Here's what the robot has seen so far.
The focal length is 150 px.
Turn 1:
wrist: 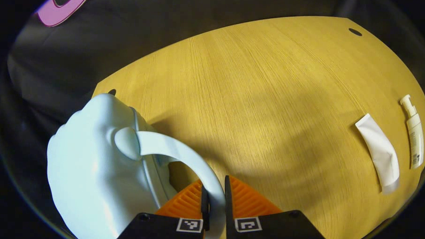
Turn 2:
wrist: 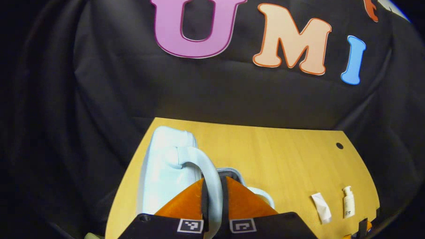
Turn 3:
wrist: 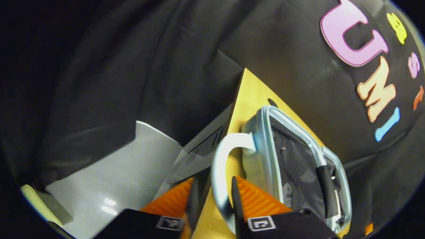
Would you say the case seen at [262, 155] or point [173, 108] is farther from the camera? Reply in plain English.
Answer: Point [173, 108], it's more distant.
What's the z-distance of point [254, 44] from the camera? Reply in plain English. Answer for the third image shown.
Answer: Roughly 48.5 cm.
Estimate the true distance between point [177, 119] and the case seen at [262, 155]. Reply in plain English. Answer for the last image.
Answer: I'd say 71.7 cm.
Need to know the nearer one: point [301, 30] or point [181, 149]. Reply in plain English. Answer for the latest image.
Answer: Point [301, 30], by the look of it.
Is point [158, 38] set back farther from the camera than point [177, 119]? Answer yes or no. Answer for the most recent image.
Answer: No.
